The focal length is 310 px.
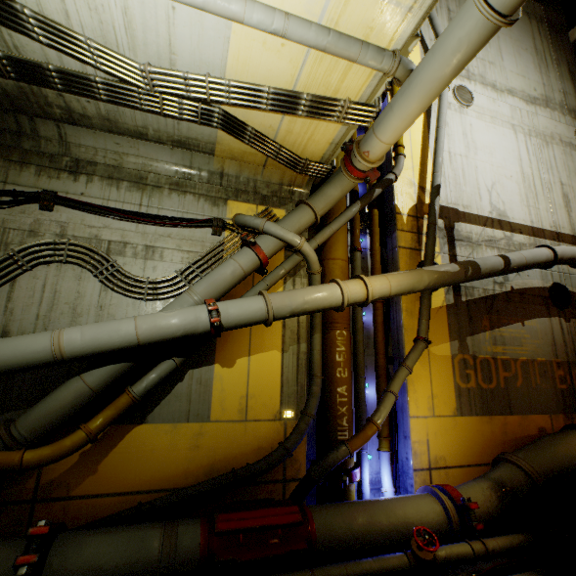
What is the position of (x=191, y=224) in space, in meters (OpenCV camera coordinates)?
(-1.96, -1.28, 6.35)

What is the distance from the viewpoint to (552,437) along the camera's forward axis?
6.70 m

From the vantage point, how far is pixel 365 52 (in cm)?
410

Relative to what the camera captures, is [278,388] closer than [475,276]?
Yes

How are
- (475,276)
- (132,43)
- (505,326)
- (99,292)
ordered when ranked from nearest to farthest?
(132,43)
(99,292)
(475,276)
(505,326)

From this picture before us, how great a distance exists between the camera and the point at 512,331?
8415mm

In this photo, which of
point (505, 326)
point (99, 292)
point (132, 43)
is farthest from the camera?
point (505, 326)

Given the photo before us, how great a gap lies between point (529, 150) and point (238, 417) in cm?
1246

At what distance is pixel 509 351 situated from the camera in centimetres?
820

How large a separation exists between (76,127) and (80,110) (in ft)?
1.60

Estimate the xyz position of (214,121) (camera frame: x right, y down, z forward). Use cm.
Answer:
(-127, -287, 546)

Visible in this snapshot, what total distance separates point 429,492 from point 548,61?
16210 mm

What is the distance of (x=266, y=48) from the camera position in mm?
4331

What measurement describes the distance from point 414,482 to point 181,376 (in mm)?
5300

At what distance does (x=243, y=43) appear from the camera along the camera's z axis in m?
4.28

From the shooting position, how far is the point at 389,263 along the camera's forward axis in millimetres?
8148

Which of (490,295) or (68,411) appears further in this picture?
(490,295)

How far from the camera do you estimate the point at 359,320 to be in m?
7.12

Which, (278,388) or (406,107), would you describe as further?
(278,388)

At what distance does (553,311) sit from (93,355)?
37.7 feet

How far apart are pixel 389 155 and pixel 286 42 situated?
526cm

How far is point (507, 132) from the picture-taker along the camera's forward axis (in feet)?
34.3

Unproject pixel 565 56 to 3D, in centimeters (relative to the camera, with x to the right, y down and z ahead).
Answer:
(1134, -946, 1292)
